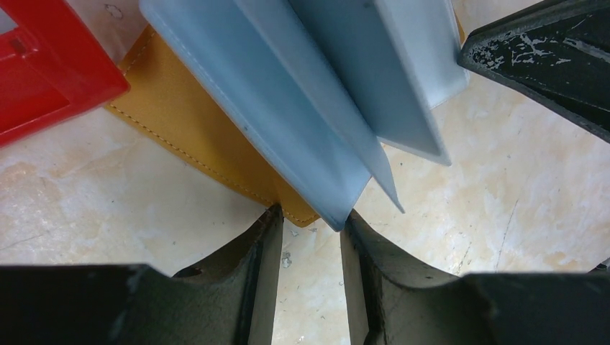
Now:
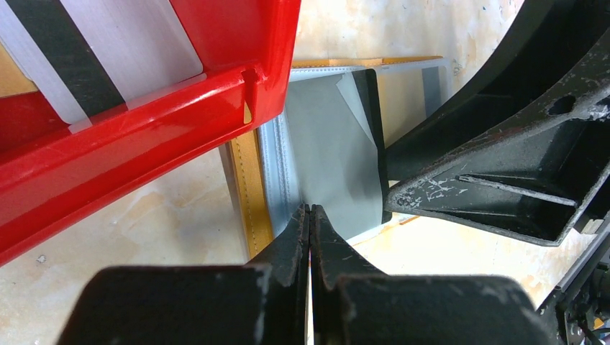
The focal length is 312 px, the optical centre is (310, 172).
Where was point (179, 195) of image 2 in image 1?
[55, 165]
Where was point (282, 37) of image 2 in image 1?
out of view
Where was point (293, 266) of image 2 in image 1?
on the gripper
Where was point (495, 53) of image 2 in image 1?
out of view
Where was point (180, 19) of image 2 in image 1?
out of view
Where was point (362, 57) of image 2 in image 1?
out of view
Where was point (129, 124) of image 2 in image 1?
out of view
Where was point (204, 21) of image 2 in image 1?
out of view
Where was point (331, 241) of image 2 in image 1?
on the gripper
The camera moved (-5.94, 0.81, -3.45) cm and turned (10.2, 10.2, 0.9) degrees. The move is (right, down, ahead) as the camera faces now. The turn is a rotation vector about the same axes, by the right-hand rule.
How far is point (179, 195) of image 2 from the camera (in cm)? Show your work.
Same point in image 1: (55, 165)
Lens distortion: small
Without the rotation = (55, 165) rotated by (-10.2, -10.2, -0.9) degrees = (-60, 231)
Disparity in x = -60 - 179 = -239 px
Pixels from centre = -60 - 310 = -370 px
Depth = (focal length * move right - pixels from centre * move ahead) / disparity = (312 * (-5.94) - (-370) * (-3.45)) / (-239) = (-1853.28 - 1276.5) / (-239) = -3129.78 / (-239) = 13.1 cm
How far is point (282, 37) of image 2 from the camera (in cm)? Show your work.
Same point in image 1: out of view, so can't triangulate
Depth by eye ≈ 8.8 cm
